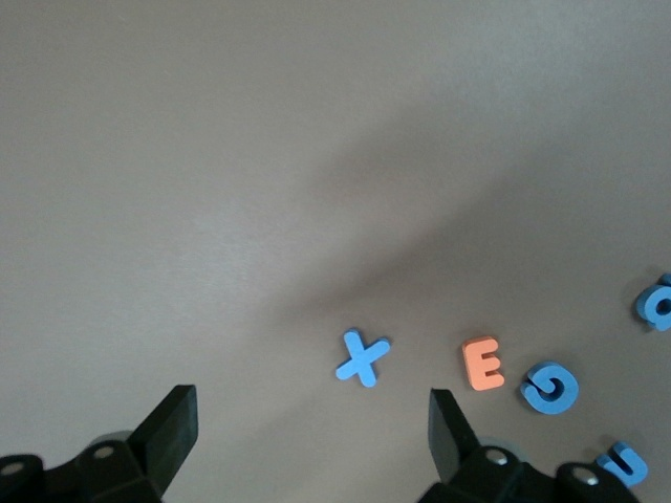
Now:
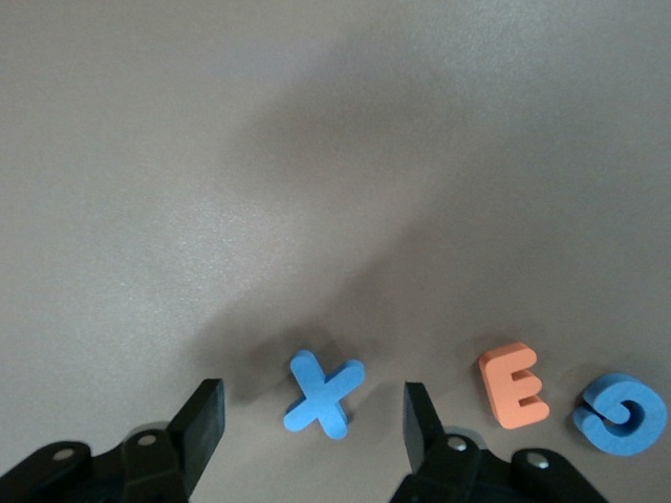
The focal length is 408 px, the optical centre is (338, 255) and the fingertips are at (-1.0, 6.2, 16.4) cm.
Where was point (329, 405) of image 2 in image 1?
[366, 365]
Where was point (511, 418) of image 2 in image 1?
[479, 383]
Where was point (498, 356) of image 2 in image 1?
[474, 343]
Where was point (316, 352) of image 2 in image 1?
[360, 330]
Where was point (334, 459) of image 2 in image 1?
[366, 401]
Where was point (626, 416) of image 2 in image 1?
[552, 388]
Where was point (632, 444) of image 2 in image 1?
[555, 407]
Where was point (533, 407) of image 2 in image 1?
[493, 377]
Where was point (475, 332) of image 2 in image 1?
[461, 327]
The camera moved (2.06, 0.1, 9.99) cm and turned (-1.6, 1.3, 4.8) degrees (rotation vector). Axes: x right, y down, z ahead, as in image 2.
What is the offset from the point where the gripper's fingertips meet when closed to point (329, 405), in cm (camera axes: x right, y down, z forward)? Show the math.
In image 1: (366, 365)
Lens distortion: small
Corrected for the turn = (366, 365) rotated by (1.6, -1.3, -4.8) degrees = (365, 350)
Disparity in y = 350 - 405 = -55 px
Pixels from centre = 350 - 255 = 95 px
Depth = (focal length * move down - pixels from centre * move ahead) / disparity = (408 * 0.1 - 95 * 9.99) / (-55) = (40.8 - 949.05) / (-55) = -908.25 / (-55) = 16.5 cm
Right of the camera = (x - centre x) * depth / focal length = (329 - 338) * 16.5 / 408 = -0.4 cm
Down from the camera = (y - centre y) * depth / focal length = (405 - 255) * 16.5 / 408 = 6.1 cm
From the fingertips = (right, down, depth) - fingertips = (-0.4, 6.1, 16.5) - (-1.0, 6.2, 16.4) = (0.6, -0.1, 0.1) cm
Between the fingers? yes
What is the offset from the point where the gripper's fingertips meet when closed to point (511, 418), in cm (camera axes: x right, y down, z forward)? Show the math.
In image 1: (479, 383)
Lens distortion: small
Corrected for the turn = (479, 383) rotated by (1.6, -1.3, -4.8) degrees = (477, 358)
Disparity in y = 358 - 418 = -60 px
Pixels from centre = 358 - 255 = 103 px
Depth = (focal length * move down - pixels from centre * move ahead) / disparity = (408 * 0.1 - 103 * 9.99) / (-60) = (40.8 - 1028.97) / (-60) = -988.17 / (-60) = 16.5 cm
Right of the camera = (x - centre x) * depth / focal length = (511 - 338) * 16.5 / 408 = 7.0 cm
Down from the camera = (y - centre y) * depth / focal length = (418 - 255) * 16.5 / 408 = 6.6 cm
From the fingertips = (right, down, depth) - fingertips = (7.0, 6.6, 16.5) - (-1.0, 6.2, 16.4) = (8.0, 0.4, 0.1) cm
Between the fingers? no
